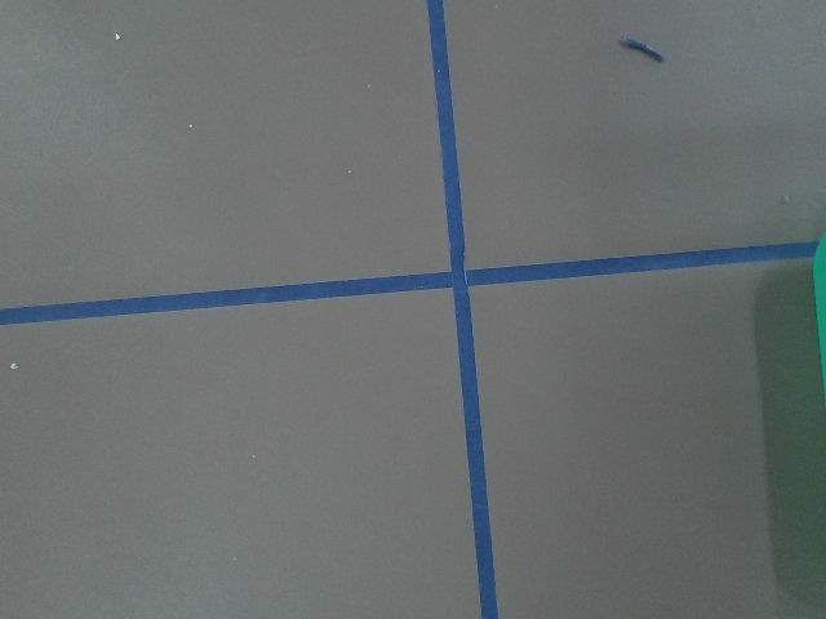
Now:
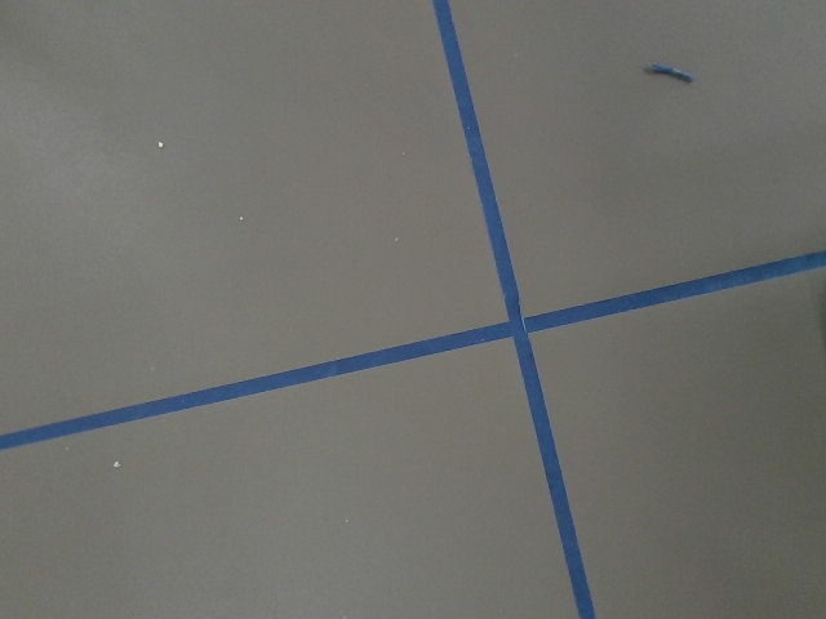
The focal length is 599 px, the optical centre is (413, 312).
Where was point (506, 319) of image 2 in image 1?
[448, 269]
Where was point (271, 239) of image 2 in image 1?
[218, 152]
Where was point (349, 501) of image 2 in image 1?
[259, 434]
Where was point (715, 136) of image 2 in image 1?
[678, 118]
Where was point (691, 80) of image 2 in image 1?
[662, 60]
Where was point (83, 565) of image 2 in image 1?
out of view
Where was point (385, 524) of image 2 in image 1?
[293, 463]
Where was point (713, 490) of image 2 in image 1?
[629, 469]
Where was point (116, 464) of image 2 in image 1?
[13, 366]
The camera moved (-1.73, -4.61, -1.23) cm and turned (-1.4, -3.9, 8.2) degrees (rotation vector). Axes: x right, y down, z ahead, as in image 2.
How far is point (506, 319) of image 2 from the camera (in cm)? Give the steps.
Same point in image 1: (448, 269)
Lens distortion: small
Corrected for the turn = (448, 269) rotated by (1.4, 3.9, -8.2) degrees = (482, 246)
Parallax in y = 246 - 319 = -73 px
Pixels from centre = 246 - 312 = -66 px
Depth = (focal length * move down - pixels from centre * move ahead) / parallax = (599 * (-4.61) - (-66) * (-1.23)) / (-73) = (-2761.39 - 81.18) / (-73) = -2842.57 / (-73) = 38.9 cm
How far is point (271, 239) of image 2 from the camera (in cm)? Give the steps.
Same point in image 1: (218, 152)
Lens distortion: small
Corrected for the turn = (218, 152) rotated by (1.4, 3.9, -8.2) degrees = (240, 166)
Parallax in y = 166 - 239 = -73 px
Pixels from centre = 166 - 312 = -146 px
Depth = (focal length * move down - pixels from centre * move ahead) / parallax = (599 * (-4.61) - (-146) * (-1.23)) / (-73) = (-2761.39 - 179.58) / (-73) = -2940.97 / (-73) = 40.3 cm
